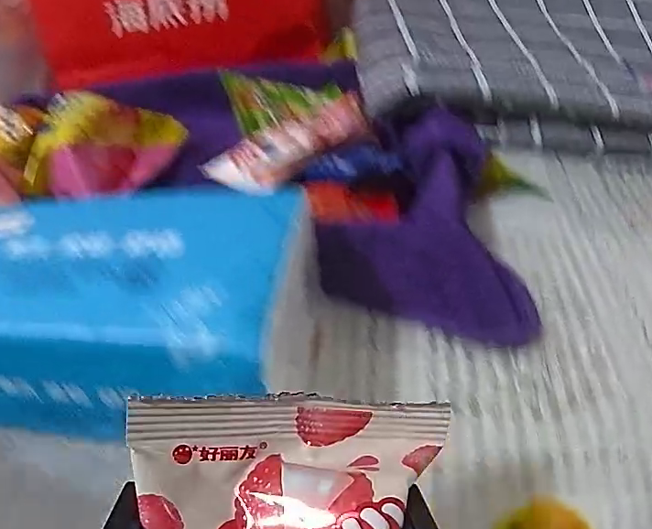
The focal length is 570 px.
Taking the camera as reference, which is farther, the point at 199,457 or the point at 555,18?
the point at 555,18

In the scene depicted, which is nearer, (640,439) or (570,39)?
(640,439)

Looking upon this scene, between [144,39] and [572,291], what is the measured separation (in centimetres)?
35.4

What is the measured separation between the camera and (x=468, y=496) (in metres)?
0.172

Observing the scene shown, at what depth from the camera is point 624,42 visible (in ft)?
1.250

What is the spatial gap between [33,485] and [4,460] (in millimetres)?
22

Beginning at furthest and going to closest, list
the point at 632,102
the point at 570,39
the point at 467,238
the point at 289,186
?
the point at 570,39, the point at 632,102, the point at 289,186, the point at 467,238

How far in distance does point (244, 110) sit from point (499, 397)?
20.7 centimetres

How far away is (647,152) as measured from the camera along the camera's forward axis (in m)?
0.331

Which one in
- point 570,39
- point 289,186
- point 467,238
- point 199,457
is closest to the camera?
point 199,457

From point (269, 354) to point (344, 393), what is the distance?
5.8cm

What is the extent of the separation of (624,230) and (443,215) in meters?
0.124

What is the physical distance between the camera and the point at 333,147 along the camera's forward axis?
0.306 meters

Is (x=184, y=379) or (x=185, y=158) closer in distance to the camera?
(x=184, y=379)

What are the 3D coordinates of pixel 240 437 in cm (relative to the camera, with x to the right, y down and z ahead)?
(-1.6, 3.2, 10.1)

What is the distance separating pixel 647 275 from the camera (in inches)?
9.93

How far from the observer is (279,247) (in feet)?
0.617

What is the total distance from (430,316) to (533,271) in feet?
0.212

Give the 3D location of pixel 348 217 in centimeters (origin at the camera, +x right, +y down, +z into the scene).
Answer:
(0.9, -2.0, 23.5)

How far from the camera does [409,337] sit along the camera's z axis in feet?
0.756

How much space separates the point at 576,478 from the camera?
172 millimetres

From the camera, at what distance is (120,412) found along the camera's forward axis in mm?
183

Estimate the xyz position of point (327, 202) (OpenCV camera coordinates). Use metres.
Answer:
(0.001, -0.029, 0.266)
